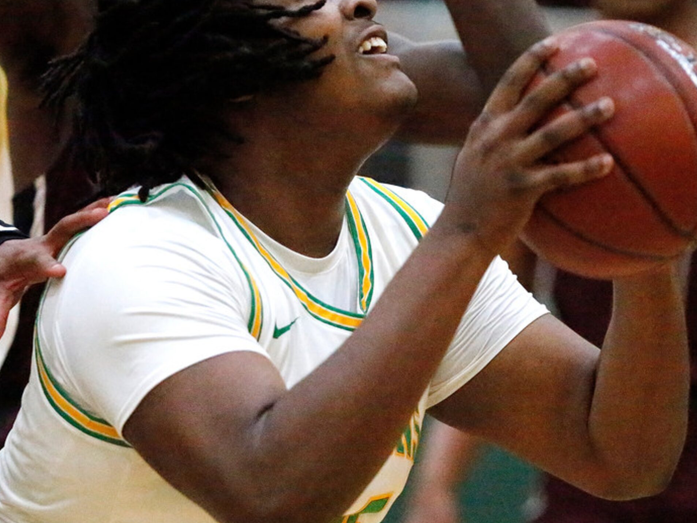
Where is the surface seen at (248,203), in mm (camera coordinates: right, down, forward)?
(-151, -88, 5423)

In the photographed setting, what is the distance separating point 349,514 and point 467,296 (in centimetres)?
97

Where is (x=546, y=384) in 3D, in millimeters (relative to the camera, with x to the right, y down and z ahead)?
(318, 197, 5760)

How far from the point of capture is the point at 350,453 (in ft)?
14.7

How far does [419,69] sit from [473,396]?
29.9 inches

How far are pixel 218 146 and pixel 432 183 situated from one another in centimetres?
629

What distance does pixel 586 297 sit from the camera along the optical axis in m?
8.70

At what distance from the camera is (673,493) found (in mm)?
8511

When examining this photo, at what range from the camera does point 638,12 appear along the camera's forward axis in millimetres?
8923

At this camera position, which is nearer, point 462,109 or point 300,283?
point 300,283

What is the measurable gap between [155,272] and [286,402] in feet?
1.36

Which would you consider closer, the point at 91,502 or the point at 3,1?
the point at 91,502

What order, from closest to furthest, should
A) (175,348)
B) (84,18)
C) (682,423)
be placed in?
(175,348), (682,423), (84,18)

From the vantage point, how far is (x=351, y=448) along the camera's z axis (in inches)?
176

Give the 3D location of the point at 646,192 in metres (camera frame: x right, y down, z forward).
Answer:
(0.39, -0.09, 4.74)

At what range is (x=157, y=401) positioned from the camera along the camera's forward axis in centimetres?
469

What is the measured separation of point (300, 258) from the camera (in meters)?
5.40

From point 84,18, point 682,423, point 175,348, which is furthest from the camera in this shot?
point 84,18

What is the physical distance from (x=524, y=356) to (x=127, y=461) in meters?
0.97

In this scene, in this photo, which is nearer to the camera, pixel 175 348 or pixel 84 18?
pixel 175 348

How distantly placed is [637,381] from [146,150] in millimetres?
840

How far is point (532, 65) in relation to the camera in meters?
4.55

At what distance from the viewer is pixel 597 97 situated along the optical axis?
4622mm
